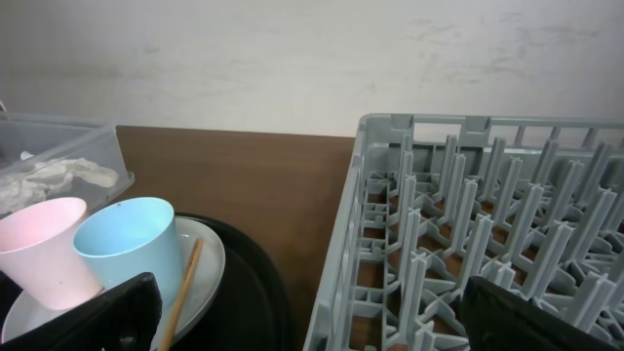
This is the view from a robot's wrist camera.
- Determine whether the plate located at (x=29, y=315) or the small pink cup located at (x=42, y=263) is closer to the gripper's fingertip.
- the small pink cup
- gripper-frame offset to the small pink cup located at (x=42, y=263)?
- 21 centimetres to the left / 10 centimetres down / 12 centimetres forward
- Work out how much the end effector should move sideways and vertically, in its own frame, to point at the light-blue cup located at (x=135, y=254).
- 13 centimetres to the left / 8 centimetres down
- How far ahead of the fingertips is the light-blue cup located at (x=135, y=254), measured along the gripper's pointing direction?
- 11 centimetres
